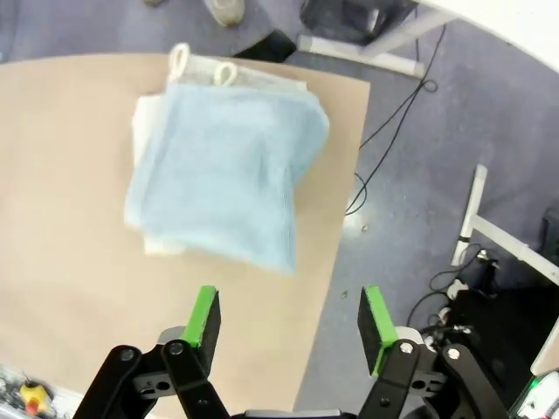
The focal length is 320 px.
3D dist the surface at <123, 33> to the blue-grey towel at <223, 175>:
1.19 m
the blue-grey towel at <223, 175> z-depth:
0.28 m
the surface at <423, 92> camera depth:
1.16 m
